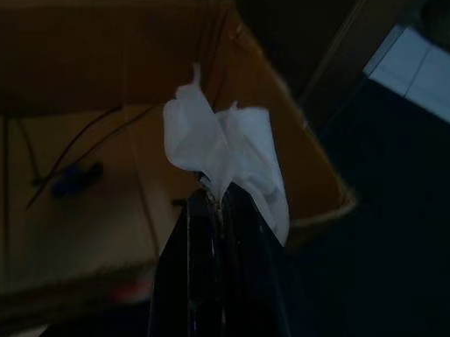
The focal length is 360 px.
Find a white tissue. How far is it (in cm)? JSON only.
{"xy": [227, 144], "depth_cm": 11.7}
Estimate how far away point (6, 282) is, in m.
0.34
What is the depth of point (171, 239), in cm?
8.1
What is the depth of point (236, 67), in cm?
40.5
